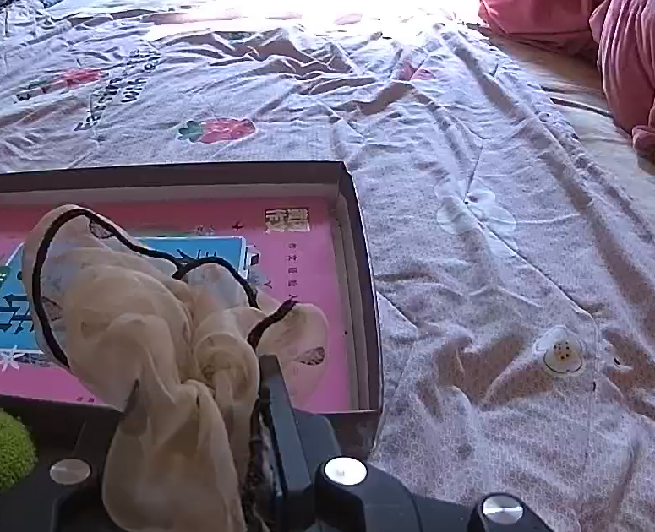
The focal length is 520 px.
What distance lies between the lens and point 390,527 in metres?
0.07

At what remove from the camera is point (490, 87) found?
1.904ft

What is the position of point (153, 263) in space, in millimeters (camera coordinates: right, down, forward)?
(-43, 0, 125)

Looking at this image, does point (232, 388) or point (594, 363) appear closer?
point (232, 388)

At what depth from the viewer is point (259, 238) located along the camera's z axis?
34.6cm

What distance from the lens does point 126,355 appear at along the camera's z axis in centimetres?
9.4

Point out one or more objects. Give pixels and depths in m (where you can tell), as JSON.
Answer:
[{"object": "pink book", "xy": [299, 263], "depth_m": 0.323}, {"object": "wide bed", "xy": [510, 239], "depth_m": 0.368}, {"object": "shallow box", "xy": [353, 239]}, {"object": "cream scarf", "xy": [148, 323], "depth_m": 0.097}]

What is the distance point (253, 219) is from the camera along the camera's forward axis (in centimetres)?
36.5

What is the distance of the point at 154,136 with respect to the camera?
1.570ft

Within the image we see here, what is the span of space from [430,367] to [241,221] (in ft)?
0.57

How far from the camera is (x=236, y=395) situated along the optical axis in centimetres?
9.7

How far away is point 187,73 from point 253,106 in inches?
5.76

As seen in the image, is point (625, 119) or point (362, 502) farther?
point (625, 119)

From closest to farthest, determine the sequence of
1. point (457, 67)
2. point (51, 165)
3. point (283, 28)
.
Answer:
point (51, 165) < point (457, 67) < point (283, 28)

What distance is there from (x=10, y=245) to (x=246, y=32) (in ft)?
1.76

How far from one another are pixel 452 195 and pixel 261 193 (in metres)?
0.15

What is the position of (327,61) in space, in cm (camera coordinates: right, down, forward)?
(0.8, -27.0, 65.5)

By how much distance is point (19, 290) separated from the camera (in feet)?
0.96
